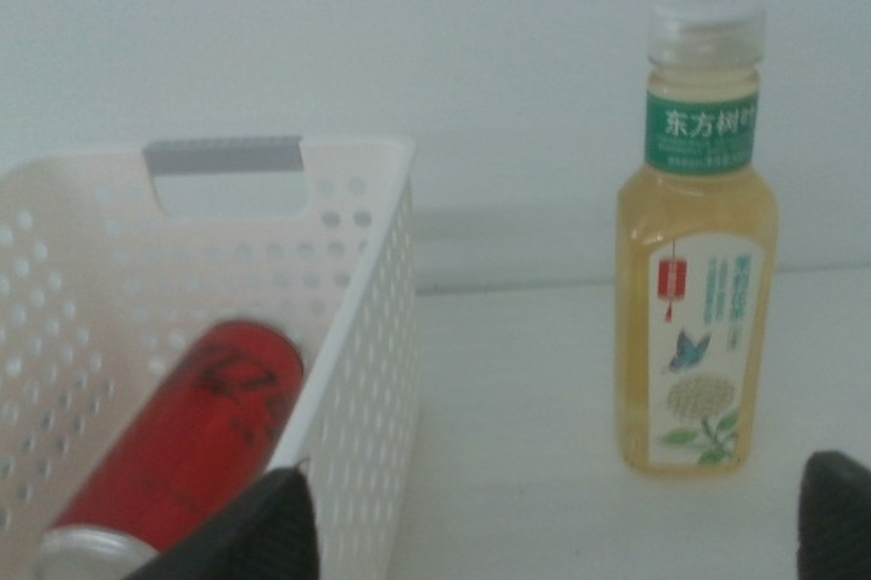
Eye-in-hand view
If this photo were rotated 180 degrees, which side would the white basket at (x=106, y=279) be on, left or right?
Answer: Right
To drag the white basket at (x=106, y=279) toward the middle of the image, which side of it do you hold, left or right?
Answer: Right
To lose sight of the bottle at (x=698, y=211) as quickly as possible by panning, which way should the camera go, left or right?
Answer: Left
